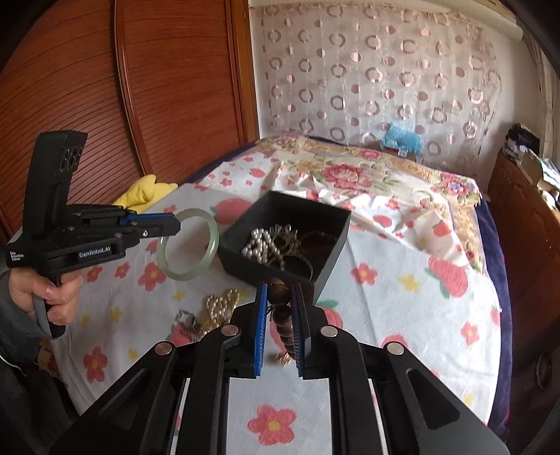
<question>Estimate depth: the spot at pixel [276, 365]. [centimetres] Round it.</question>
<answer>19 cm</answer>
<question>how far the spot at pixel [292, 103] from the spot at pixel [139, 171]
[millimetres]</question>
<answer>1662 mm</answer>
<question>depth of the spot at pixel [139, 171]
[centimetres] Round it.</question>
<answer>80 cm</answer>
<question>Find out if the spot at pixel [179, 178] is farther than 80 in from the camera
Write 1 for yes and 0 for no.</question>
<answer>0</answer>
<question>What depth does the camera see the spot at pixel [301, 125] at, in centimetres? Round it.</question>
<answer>198 cm</answer>
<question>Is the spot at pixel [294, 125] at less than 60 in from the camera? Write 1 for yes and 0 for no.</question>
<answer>0</answer>
